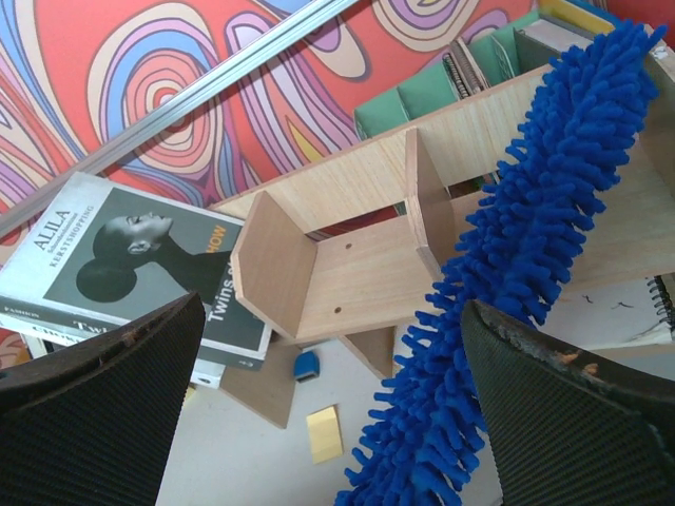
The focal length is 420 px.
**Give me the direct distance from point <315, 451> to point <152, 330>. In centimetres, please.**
60.4

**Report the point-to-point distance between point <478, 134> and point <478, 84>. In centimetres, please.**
16.4

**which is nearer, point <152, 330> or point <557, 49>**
point <152, 330>

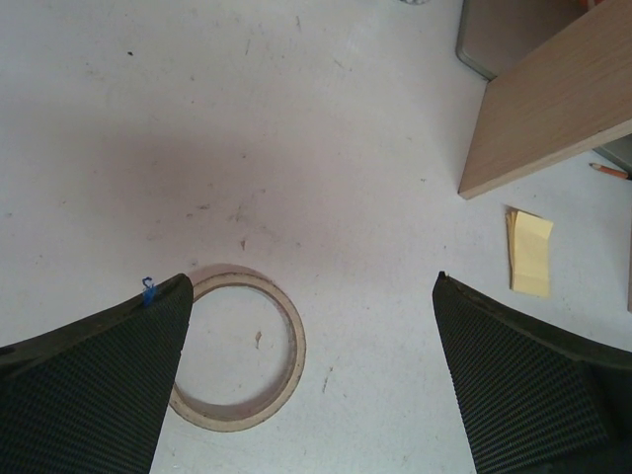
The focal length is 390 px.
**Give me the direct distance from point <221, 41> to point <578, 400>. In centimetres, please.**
30.5

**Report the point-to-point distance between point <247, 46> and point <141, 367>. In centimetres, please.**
26.5

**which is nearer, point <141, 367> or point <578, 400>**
point <578, 400>

